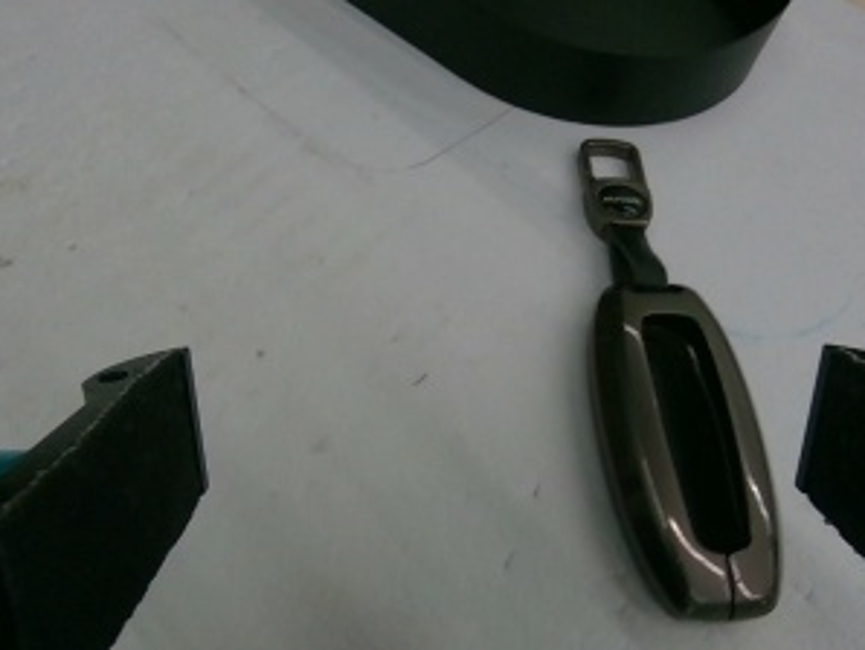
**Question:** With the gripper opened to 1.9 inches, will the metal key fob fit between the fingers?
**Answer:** Yes

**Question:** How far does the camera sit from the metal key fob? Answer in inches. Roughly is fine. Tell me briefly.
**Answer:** 6 inches from the camera.

